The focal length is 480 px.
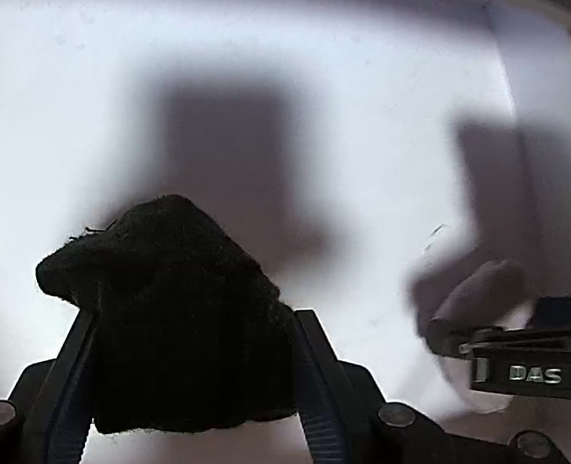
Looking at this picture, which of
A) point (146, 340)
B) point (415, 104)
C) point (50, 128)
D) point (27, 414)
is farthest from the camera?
point (415, 104)

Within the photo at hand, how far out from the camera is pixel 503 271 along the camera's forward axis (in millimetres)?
261

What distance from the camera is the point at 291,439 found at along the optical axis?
0.746ft

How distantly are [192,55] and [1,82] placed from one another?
10.3cm

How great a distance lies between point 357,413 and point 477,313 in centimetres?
18.8

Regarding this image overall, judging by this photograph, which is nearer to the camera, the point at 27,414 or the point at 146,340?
the point at 27,414

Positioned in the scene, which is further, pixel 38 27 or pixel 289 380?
pixel 38 27

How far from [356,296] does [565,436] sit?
0.640 ft

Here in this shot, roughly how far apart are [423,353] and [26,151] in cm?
23.8

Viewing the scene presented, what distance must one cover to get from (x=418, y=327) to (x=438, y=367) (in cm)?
2.9

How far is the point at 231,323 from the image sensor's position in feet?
0.368

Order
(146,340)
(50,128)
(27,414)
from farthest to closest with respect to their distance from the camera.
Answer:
(50,128) > (146,340) > (27,414)

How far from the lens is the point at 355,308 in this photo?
254 millimetres

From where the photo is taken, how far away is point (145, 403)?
0.104 meters

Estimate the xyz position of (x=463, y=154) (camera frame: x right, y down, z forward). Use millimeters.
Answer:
(120, -49, 303)

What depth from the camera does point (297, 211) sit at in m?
0.250

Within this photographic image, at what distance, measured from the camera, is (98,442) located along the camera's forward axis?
194 mm

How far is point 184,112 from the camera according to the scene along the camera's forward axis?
237 mm

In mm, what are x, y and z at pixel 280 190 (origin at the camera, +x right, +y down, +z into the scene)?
(-3, -21, 249)

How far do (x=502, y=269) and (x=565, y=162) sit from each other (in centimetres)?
10.2

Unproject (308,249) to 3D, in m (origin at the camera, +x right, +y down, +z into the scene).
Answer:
(0.012, 0.009, 0.248)

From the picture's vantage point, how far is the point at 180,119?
0.773ft

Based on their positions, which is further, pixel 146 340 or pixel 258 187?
pixel 258 187
